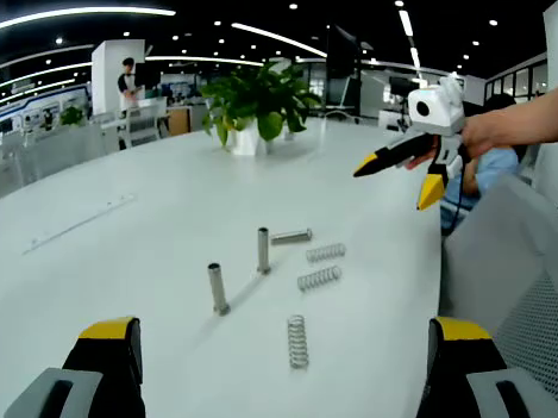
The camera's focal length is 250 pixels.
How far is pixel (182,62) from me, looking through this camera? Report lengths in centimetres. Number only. 522.8
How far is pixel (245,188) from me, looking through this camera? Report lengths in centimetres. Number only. 53.6
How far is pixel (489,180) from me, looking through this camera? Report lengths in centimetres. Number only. 75.0
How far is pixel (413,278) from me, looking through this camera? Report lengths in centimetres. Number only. 28.0
